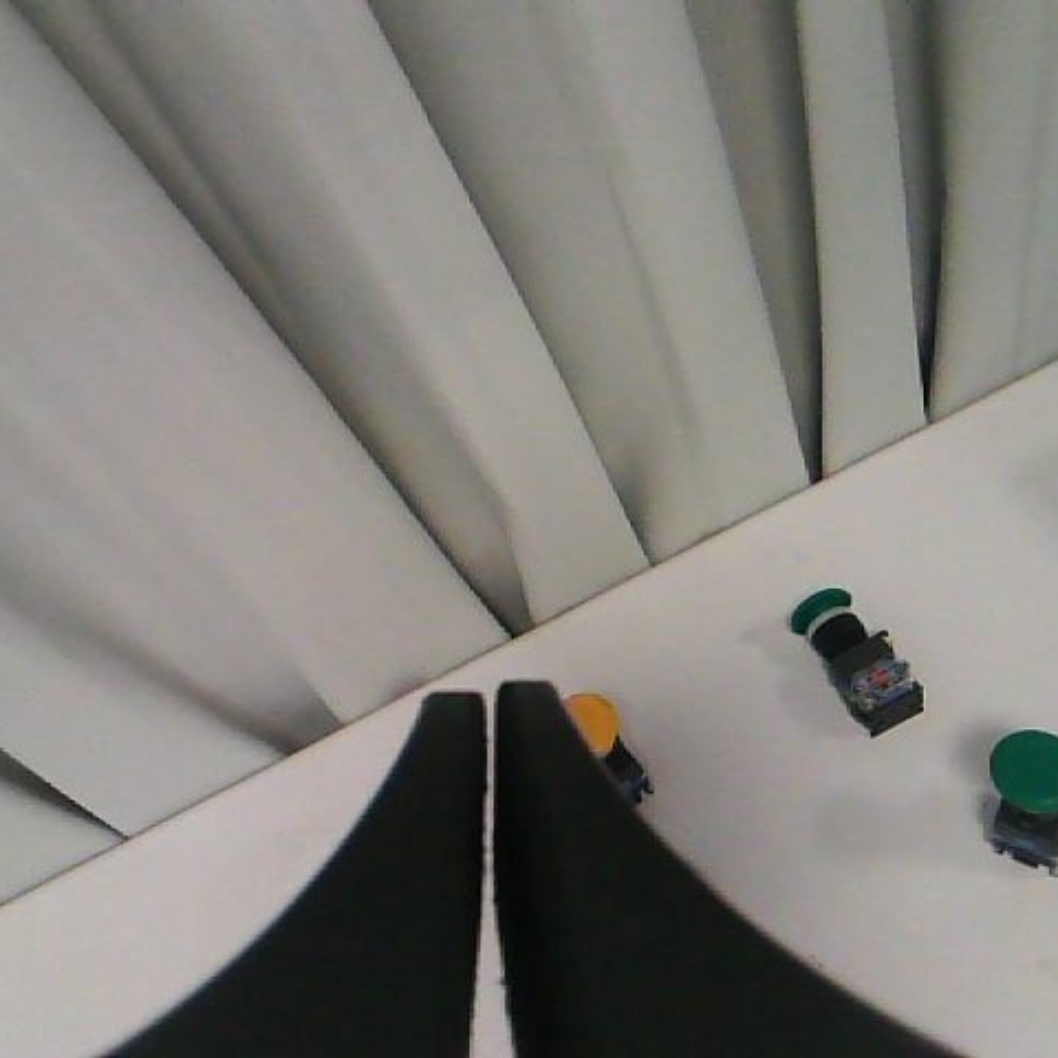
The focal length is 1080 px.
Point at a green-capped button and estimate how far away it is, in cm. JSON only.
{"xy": [1034, 765], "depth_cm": 48.1}
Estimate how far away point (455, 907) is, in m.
0.076
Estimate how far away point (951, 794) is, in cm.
56.1
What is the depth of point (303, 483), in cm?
55.6
